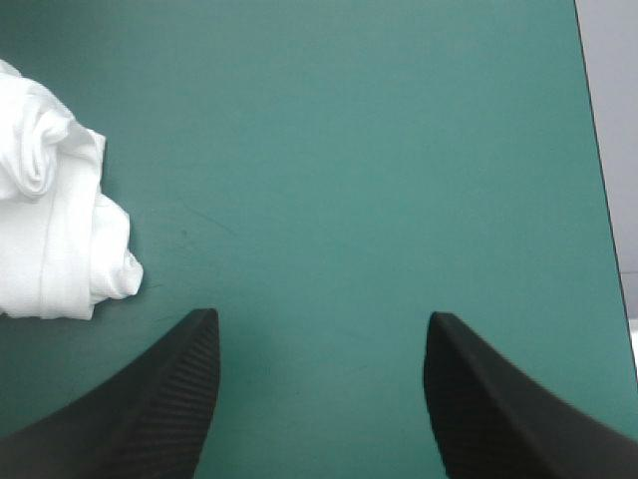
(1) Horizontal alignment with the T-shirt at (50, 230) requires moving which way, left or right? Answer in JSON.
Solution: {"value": "left"}
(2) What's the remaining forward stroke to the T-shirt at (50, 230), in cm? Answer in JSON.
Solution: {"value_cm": 17.8}
